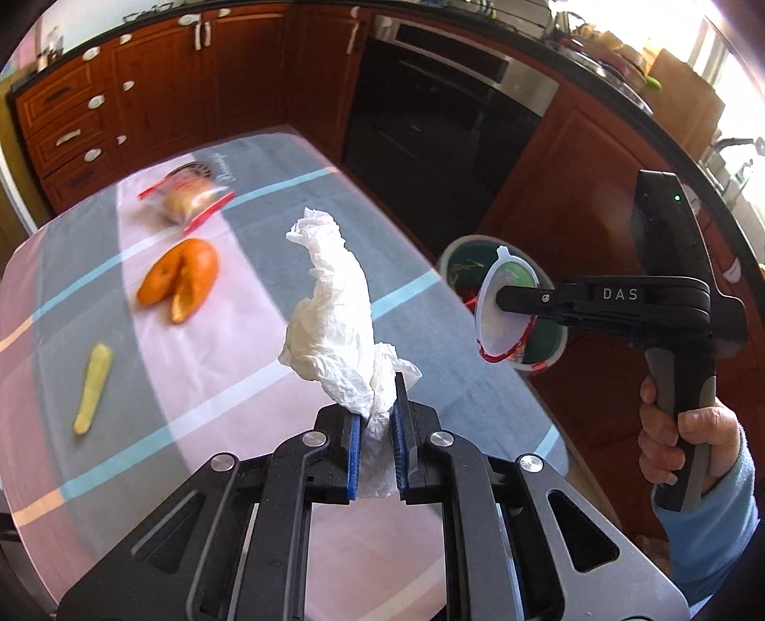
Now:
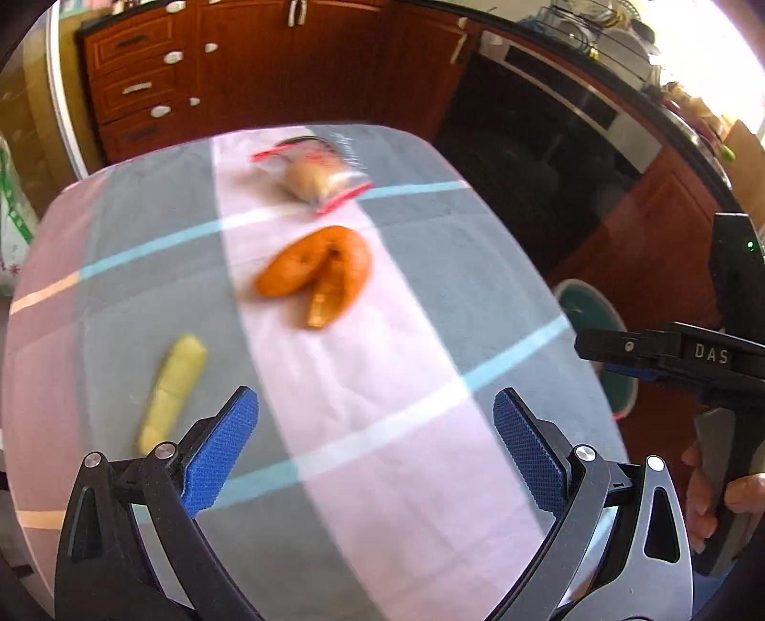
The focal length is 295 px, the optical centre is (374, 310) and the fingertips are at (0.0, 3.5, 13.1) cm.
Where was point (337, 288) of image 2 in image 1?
[186, 288]
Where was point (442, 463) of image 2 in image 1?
[283, 420]
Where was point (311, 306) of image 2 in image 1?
[173, 306]
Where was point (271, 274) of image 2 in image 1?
[145, 287]
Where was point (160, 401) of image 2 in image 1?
[86, 395]
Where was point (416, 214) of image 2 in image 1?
[273, 209]
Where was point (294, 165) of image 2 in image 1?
[167, 195]
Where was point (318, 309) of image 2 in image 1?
[178, 308]
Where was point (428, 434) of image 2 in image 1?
[270, 396]
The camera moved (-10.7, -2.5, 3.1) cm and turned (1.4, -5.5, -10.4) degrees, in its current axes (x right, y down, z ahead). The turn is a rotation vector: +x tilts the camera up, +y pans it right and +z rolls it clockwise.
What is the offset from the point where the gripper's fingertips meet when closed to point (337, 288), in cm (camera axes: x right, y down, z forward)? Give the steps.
In image 1: (186, 288)
Lens distortion: too large to triangulate
Depth by eye ≈ 19.7 cm
Right of the camera = (x − centre x) × depth / focal length = (337 − 374) × 19.7 / 295 = -2.5 cm
Down from the camera = (y − centre y) × depth / focal length = (288 − 310) × 19.7 / 295 = -1.5 cm
From the fingertips = (right, down, depth) − fingertips = (-2.5, -1.5, 19.7) − (0.0, 3.5, 13.1) = (-2.5, -5.0, 6.6) cm
Would the fingertips close on that exact spot? no
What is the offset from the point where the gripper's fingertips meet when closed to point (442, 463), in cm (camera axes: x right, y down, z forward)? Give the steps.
In image 1: (283, 420)
Lens distortion: too large to triangulate
Depth by eye ≈ 17.5 cm
Right of the camera ≈ 4.6 cm
Down from the camera ≈ 10.3 cm
From the fingertips = (right, down, depth) − fingertips = (4.6, 10.3, 17.5) − (0.0, 3.5, 13.1) = (4.6, 6.8, 4.4) cm
Would the fingertips close on that exact spot? no
